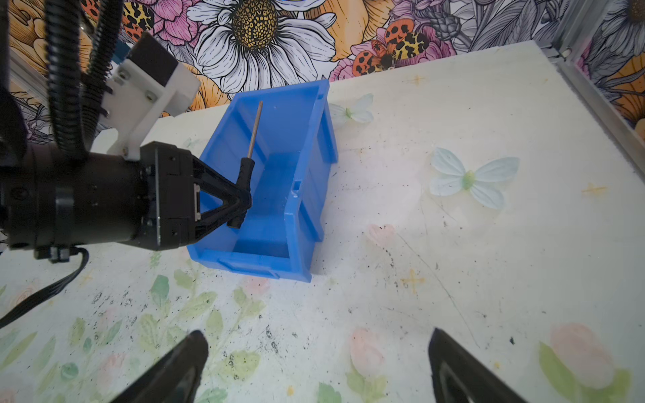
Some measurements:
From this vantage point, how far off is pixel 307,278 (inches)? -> 10.2 inches
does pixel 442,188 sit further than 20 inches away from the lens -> no
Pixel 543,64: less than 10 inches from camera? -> no
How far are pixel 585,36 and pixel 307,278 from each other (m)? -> 0.612 meters
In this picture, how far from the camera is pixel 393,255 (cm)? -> 28.1 centimeters
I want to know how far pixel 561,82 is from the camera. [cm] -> 34.7 centimeters
